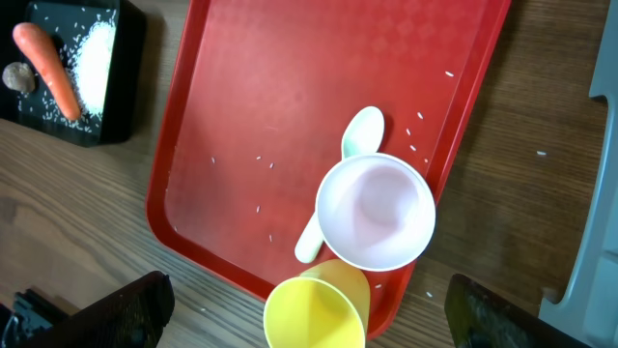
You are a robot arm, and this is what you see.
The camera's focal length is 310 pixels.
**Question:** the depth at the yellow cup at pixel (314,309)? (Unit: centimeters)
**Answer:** I'd say 28.9 centimeters.

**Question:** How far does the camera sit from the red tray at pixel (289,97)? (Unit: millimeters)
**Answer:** Depth: 310 millimeters.

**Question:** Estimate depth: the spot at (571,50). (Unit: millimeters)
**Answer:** I'd say 229 millimeters.

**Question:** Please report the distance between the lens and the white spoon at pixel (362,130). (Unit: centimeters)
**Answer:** Estimated at 27.4 centimeters.

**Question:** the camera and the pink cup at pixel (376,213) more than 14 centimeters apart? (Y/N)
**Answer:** Y.

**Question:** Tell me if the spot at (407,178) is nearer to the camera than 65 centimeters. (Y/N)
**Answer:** Y.

